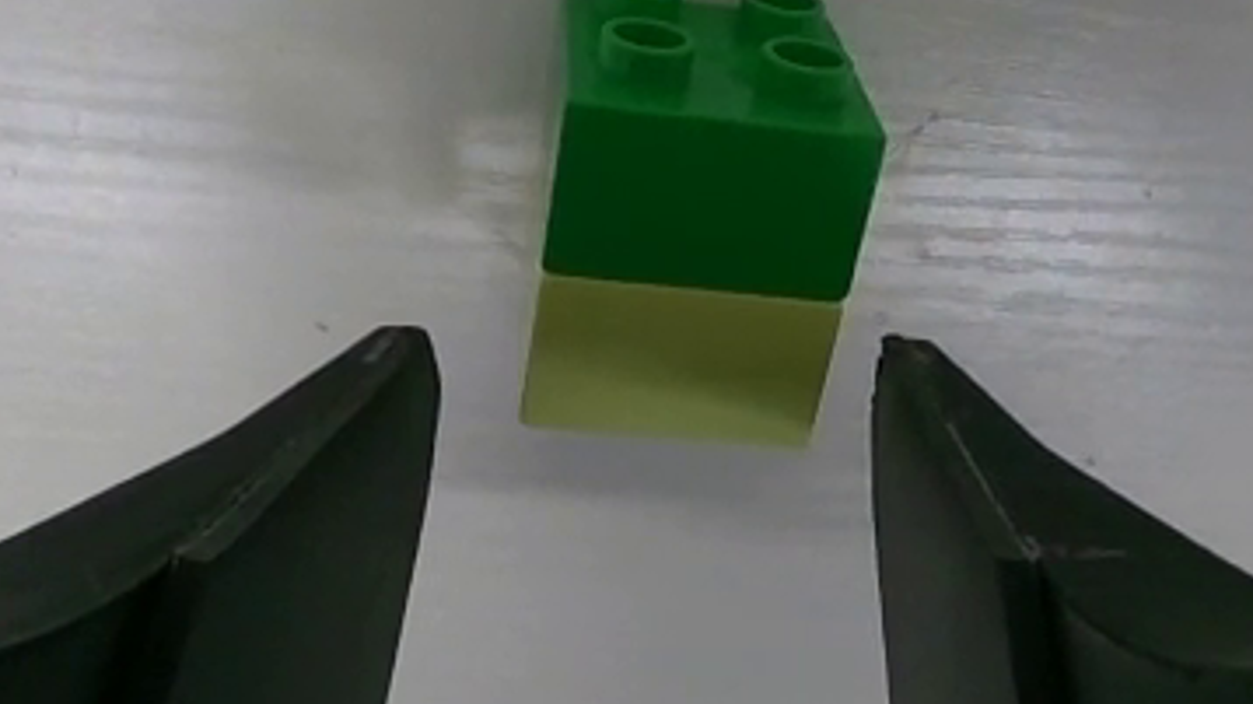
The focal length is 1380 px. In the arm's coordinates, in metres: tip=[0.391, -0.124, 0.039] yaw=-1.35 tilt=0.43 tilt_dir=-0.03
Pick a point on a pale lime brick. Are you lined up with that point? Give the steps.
Pale lime brick: pixel (670, 359)
Going straight down, the gripper lands at: (629, 366)
Gap right in the image ~ 0.003 m
Gap up in the image ~ 0.005 m
Image right, in the arm's axes = (cos(yaw), sin(yaw)) = (cos(-1.35), sin(-1.35)) = (0.219, -0.976)
Image up, in the arm's axes = (-sin(yaw), cos(yaw)) = (0.976, 0.219)
Move = gap right * image right + gap up * image up = 0.003 * (0.219, -0.976) + 0.005 * (0.976, 0.219) = (0.006, -0.002) m
New position = tip + move = (0.391, -0.124) + (0.006, -0.002) = (0.397, -0.126) m
Distance to move = sqrt(0.006**2 + (-0.002)**2) = 0.006 m
Lined up (within 0.02 m)? 0.006 < 0.02, so yes
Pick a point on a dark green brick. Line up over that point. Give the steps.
Dark green brick: pixel (715, 148)
Going straight down, the gripper lands at: (629, 366)
Gap right in the image ~ 0.008 m
Gap up in the image ~ 0.030 m
Image right, in the arm's axes = (cos(yaw), sin(yaw)) = (cos(-1.35), sin(-1.35)) = (0.219, -0.976)
Image up, in the arm's axes = (-sin(yaw), cos(yaw)) = (0.976, 0.219)
Move = gap right * image right + gap up * image up = 0.008 * (0.219, -0.976) + 0.030 * (0.976, 0.219) = (0.031, -0.001) m
New position = tip + move = (0.391, -0.124) + (0.031, -0.001) = (0.422, -0.125) m
Distance to move = sqrt(0.031**2 + (-0.001)**2) = 0.031 m
Lined up before the move (within 0.02 m)? 0.031 >= 0.02, so no
